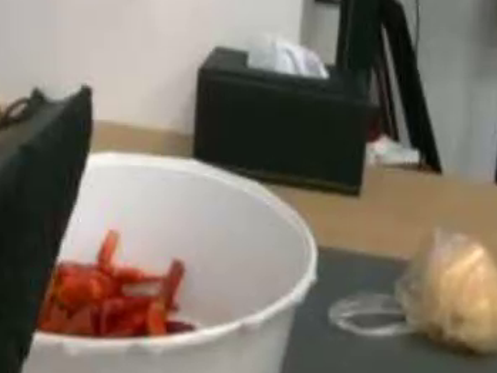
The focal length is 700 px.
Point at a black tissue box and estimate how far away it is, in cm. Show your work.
Pixel: (268, 125)
Edge pixels: (196, 104), (366, 139)
Apparent size = √((366 - 196)² + (139 - 104)²) = 174 px
Real size ≈ 19.4 cm
Depth = focal length · real size / apparent size = 700 · 19.4 / 174 = 78.0 cm
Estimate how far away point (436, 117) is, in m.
3.175
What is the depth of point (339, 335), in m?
0.540
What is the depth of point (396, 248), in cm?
69.4
